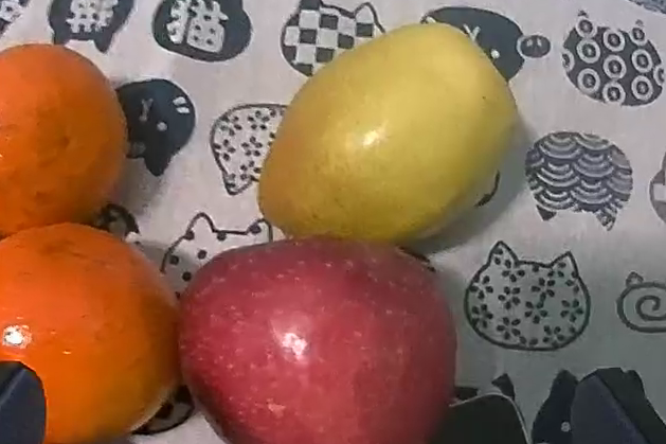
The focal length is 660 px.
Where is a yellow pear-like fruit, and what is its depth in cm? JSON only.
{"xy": [394, 136], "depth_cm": 16.8}
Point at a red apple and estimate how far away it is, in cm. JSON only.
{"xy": [318, 351], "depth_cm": 14.1}
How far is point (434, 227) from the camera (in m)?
0.18
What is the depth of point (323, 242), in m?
0.16
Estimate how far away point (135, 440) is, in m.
0.20
